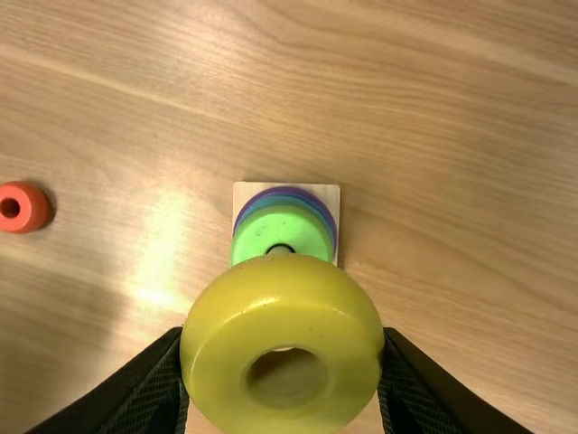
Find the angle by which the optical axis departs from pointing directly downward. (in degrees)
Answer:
5
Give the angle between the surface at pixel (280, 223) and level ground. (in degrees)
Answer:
1
